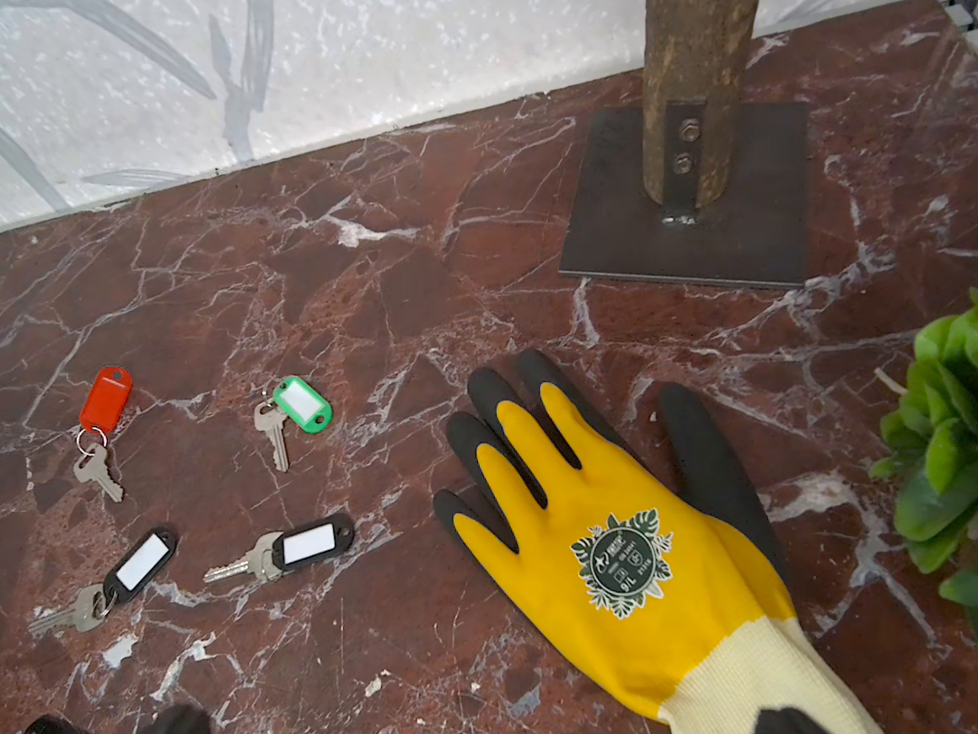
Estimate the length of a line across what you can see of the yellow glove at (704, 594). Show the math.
True size ≈ 9.8 cm
Edge pixels: (602, 686), (771, 535)
Size in pixels = √((771 - 602)² + (686 - 535)²) = 227 px
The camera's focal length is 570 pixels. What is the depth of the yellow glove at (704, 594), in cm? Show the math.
Distance from the camera = focal length · true size / size in pixels = 570 · 9.8 / 227 = 24.6 cm
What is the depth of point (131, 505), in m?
0.368
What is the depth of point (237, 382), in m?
0.393
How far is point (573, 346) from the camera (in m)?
0.345
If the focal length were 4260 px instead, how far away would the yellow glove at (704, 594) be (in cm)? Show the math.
Distance from the camera = focal length · true size / size in pixels = 4260 · 9.8 / 227 = 183.9 cm
